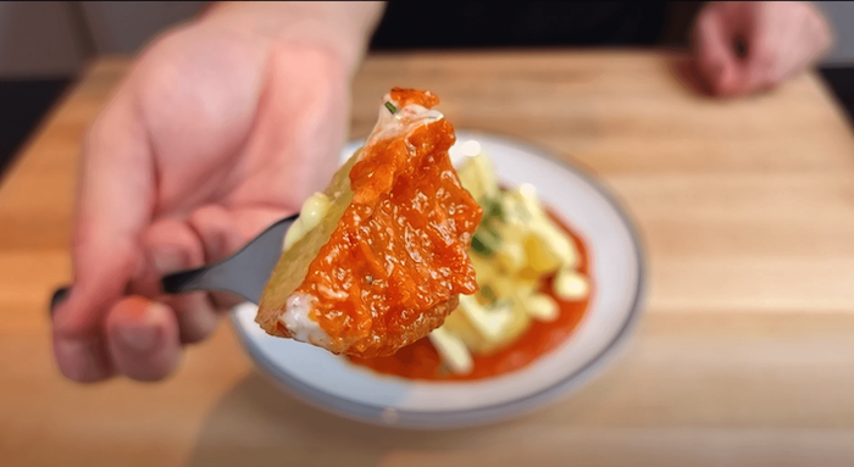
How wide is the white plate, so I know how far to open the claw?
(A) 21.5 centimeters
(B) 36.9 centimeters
(A) 21.5 centimeters
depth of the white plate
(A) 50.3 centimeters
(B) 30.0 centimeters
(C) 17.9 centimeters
(A) 50.3 centimeters
